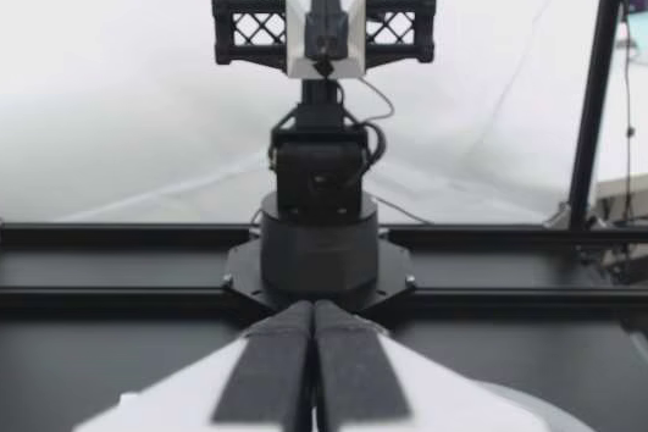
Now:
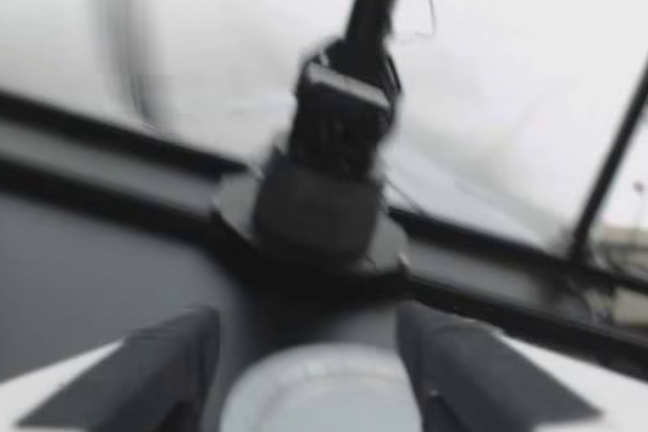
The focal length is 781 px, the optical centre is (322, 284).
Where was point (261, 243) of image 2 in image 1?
[276, 302]
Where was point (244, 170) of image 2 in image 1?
[247, 236]
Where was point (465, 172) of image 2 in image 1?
[456, 172]
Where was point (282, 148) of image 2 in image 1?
[273, 213]
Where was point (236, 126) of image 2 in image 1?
[231, 190]
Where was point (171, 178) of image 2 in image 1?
[182, 262]
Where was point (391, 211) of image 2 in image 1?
[392, 234]
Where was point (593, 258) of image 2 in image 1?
[597, 221]
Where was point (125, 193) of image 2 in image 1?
[143, 291]
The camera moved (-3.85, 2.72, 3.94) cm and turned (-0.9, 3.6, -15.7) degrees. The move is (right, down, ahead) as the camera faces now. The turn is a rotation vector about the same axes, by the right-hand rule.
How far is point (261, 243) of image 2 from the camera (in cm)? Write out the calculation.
Match in image 1: (276, 302)
Lens distortion: small
Corrected for the turn = (276, 302) rotated by (0.9, -3.6, 15.7) degrees = (226, 270)
Disparity in x = 226 - 261 = -35 px
Pixels from centre = 226 - 322 = -96 px
Depth = (focal length × move right - pixels from centre × move ahead) / disparity = (781 × (-3.85) - (-96) × 3.94) / (-35) = (-3006.85 - (-378.24)) / (-35) = -2628.61 / (-35) = 75.1 cm
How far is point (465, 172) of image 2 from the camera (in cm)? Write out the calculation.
Match in image 1: (456, 172)
Lens distortion: small
Corrected for the turn = (456, 172) rotated by (0.9, -3.6, 15.7) degrees = (433, 194)
Disparity in x = 433 - 465 = -32 px
Pixels from centre = 433 - 322 = 111 px
Depth = (focal length × move right - pixels from centre × move ahead) / disparity = (781 × (-3.85) - 111 × 3.94) / (-32) = (-3006.85 - 437.34) / (-32) = -3444.19 / (-32) = 107.6 cm
